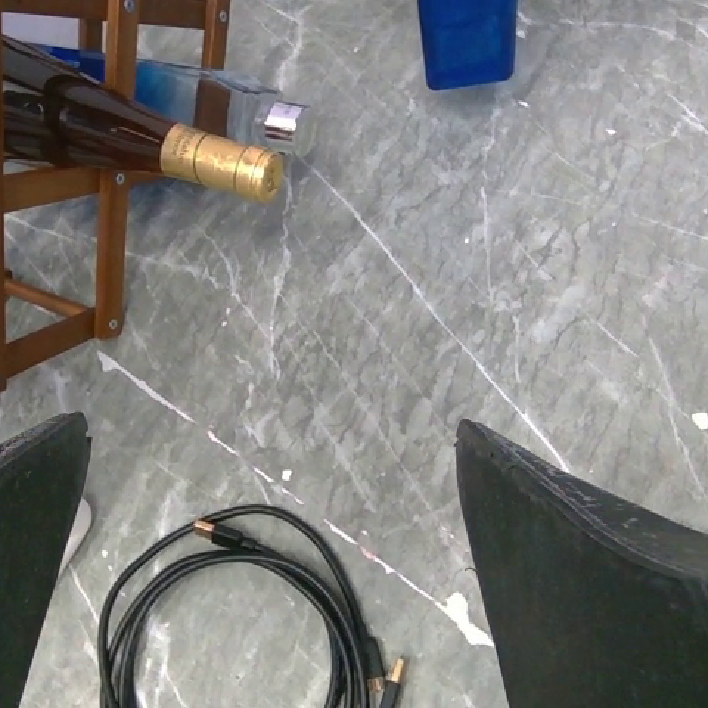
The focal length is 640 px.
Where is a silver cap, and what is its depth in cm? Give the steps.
Position in the image: (286, 124)
Edge pixels: (264, 129), (313, 129)
Apparent size = 313 - 264 = 49 px
Physical size ≈ 3.2 cm
Depth = focal length × physical size / apparent size = 640 × 3.2 / 49 = 41.8 cm
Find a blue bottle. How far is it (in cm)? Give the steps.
Position in the image: (474, 36)
Edge pixels: (422, 44), (515, 44)
Apparent size = 515 - 422 = 93 px
Physical size ≈ 6.1 cm
Depth = focal length × physical size / apparent size = 640 × 6.1 / 93 = 42.0 cm
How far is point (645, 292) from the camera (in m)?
0.399
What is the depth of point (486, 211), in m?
0.449
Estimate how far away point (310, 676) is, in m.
0.352
